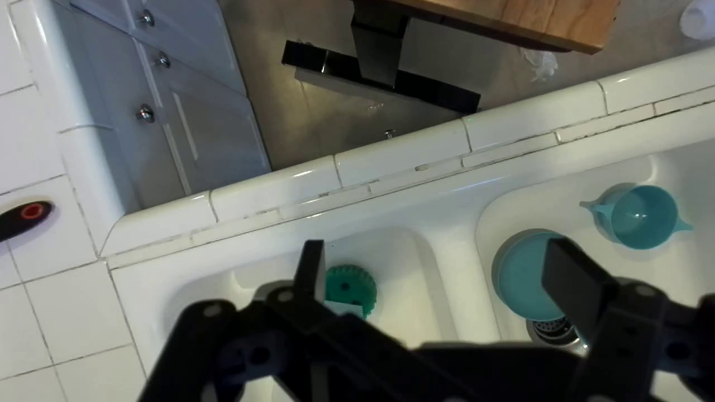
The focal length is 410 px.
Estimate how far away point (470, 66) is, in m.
1.318
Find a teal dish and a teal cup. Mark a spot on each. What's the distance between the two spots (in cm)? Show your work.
Teal dish: at (526, 279), depth ≈ 67.1 cm
Teal cup: at (645, 218), depth ≈ 64.7 cm
Gap in the image plane ≈ 20.4 cm
Depth gap = 67.1 − 64.7 = 2.4 cm
Distance = √(gap in the image plane² + depth gap²) = √(20.4² + 2.4²) = 20.5 cm
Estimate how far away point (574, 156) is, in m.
0.473
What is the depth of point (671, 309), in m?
0.113
